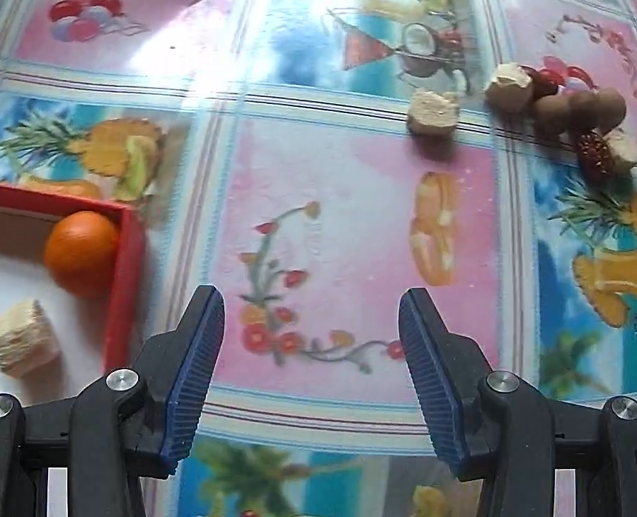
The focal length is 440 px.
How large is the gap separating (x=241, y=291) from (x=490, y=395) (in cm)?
12.2

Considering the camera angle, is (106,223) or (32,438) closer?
(32,438)

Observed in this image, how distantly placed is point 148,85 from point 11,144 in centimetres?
8.5

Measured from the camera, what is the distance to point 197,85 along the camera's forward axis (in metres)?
0.205

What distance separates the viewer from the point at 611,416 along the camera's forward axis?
0.068 m

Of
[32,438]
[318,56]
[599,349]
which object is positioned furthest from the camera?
[318,56]

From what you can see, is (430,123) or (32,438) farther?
(430,123)

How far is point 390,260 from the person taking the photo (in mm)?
188

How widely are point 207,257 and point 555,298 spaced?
163 millimetres

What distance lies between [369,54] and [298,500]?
220 millimetres

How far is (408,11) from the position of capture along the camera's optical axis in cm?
22.7

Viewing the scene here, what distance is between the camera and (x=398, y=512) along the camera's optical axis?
16.0 cm

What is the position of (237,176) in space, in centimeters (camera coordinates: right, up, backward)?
(-3.7, 3.7, -19.4)

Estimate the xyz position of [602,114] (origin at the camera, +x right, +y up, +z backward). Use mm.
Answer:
(161, 75, -197)

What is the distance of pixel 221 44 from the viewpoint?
213 mm

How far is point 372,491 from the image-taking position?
0.162 metres

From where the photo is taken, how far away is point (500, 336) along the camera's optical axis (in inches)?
7.18

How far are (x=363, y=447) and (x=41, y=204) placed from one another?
0.169 meters

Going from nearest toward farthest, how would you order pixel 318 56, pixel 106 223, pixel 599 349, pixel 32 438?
pixel 32 438
pixel 106 223
pixel 599 349
pixel 318 56

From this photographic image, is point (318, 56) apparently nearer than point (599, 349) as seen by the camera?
No

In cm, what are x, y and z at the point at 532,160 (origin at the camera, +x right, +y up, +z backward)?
(11.3, 4.9, -20.6)

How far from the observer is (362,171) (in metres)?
0.198

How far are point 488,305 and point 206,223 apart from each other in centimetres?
13.1
